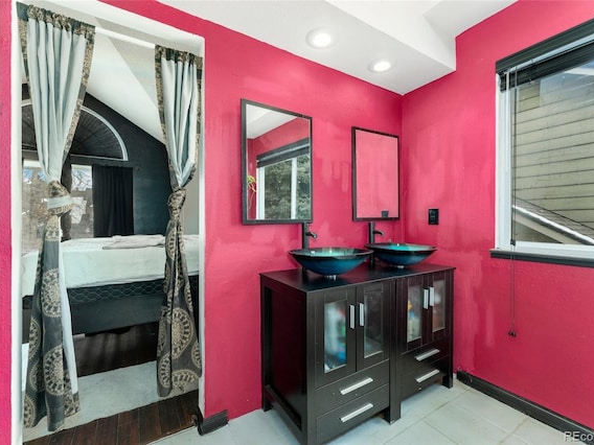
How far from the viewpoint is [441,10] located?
186 centimetres

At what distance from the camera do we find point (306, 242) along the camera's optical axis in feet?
6.42

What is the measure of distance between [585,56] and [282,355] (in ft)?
8.02

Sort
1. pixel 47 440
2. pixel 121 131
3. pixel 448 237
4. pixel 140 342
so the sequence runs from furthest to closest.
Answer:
pixel 121 131, pixel 140 342, pixel 448 237, pixel 47 440

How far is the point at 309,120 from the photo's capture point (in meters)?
1.98

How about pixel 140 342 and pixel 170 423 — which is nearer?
pixel 170 423

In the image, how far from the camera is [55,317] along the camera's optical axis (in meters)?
1.32

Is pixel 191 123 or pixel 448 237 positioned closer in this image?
pixel 191 123

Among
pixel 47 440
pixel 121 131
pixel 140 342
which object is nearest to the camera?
pixel 47 440

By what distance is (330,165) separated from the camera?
2.12 m

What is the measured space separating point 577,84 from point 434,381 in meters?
2.08

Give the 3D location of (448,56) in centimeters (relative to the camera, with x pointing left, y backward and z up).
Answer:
(-114, -205, 125)

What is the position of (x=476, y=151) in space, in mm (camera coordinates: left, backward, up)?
(-1303, -1984, 514)

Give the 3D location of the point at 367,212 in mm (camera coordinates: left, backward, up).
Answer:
(-597, -2306, 85)

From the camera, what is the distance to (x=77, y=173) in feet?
14.0

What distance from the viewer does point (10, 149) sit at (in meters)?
1.19

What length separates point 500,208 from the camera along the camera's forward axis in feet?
6.24

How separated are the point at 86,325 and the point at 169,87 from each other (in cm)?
193

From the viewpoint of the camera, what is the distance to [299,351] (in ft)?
4.69

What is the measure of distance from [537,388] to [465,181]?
1398mm

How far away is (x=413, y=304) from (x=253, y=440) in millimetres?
1260

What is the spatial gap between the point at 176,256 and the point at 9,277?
692 mm

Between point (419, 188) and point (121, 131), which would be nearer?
point (419, 188)
